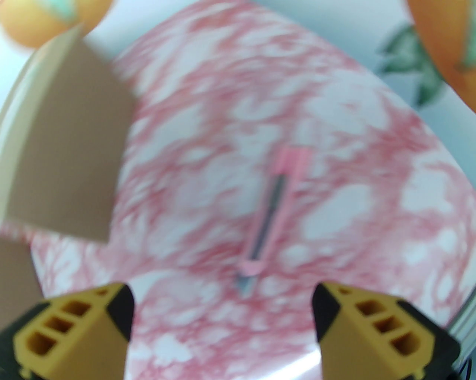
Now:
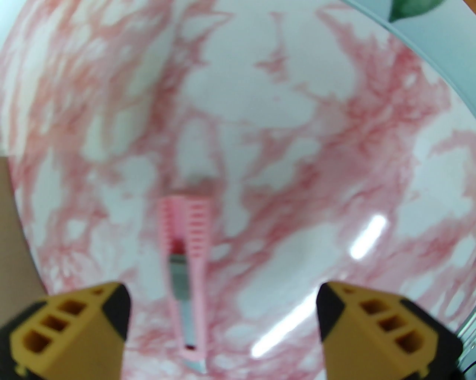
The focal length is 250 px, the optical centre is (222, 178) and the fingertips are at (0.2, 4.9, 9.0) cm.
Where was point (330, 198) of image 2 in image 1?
[368, 171]
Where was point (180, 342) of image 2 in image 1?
[244, 256]
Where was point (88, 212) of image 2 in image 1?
[218, 145]
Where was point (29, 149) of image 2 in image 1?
[173, 98]
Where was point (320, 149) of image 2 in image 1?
[367, 148]
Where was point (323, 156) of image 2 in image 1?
[367, 151]
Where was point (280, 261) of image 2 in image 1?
[338, 199]
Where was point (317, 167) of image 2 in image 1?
[364, 155]
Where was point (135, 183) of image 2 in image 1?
[263, 137]
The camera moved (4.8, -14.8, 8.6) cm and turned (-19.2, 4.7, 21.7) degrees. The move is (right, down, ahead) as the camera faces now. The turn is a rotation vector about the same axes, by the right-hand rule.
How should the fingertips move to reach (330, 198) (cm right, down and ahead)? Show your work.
Match in image 1: (368, 171)
Lens distortion: too large to triangulate
Estimated depth ~ 13.4 cm
Right of the camera ~ 6.2 cm
Down from the camera ~ 1.2 cm
Offset = (right, down, depth) - fingertips = (6.2, 1.2, 13.4) - (0.2, 4.9, 9.0) = (6.0, -3.7, 4.4) cm
Is that point where the fingertips would close? no
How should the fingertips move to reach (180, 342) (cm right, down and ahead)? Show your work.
Match in image 1: (244, 256)
Lens distortion: too large to triangulate
Estimated depth ~ 16.0 cm
Right of the camera ~ -3.4 cm
Down from the camera ~ 13.0 cm
Offset = (right, down, depth) - fingertips = (-3.4, 13.0, 16.0) - (0.2, 4.9, 9.0) = (-3.6, 8.1, 7.0) cm
Is that point where the fingertips would close? no
